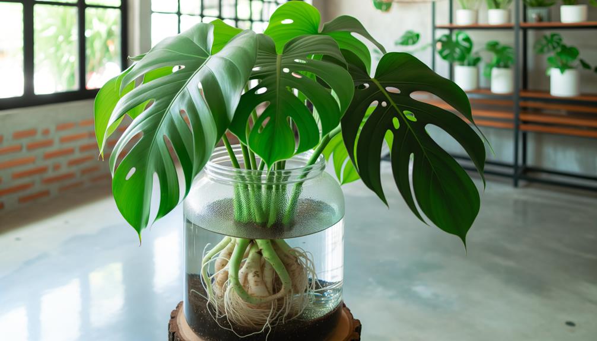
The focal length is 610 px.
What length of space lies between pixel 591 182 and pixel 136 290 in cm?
364

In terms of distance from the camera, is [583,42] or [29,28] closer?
[29,28]

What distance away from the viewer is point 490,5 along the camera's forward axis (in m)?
4.79

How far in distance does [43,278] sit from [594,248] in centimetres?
272

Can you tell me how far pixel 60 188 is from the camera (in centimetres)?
405

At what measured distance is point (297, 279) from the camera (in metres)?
1.13

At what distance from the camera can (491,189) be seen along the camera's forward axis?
4.41 metres

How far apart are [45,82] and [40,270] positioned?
164 cm

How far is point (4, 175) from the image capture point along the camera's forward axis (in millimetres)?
3625

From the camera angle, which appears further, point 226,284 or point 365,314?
point 365,314

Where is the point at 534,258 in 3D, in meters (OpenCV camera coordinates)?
(1.19, 0.44, 3.04)

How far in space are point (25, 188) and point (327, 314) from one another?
3136 mm

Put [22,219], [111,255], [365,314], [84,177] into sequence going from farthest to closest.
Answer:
[84,177]
[22,219]
[111,255]
[365,314]

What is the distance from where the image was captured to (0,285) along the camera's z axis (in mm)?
2584

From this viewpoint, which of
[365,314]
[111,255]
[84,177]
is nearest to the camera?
[365,314]

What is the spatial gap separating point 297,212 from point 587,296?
199 centimetres

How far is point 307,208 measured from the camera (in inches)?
43.1

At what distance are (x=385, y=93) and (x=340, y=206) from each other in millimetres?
241

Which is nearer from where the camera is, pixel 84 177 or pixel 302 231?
pixel 302 231

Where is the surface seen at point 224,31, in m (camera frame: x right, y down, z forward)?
(-0.14, -0.27, 1.17)

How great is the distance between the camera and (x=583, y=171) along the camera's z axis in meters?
4.79

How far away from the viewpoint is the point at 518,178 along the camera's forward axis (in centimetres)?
450

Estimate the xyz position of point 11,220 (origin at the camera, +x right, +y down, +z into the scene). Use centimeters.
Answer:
(-166, 29, 350)
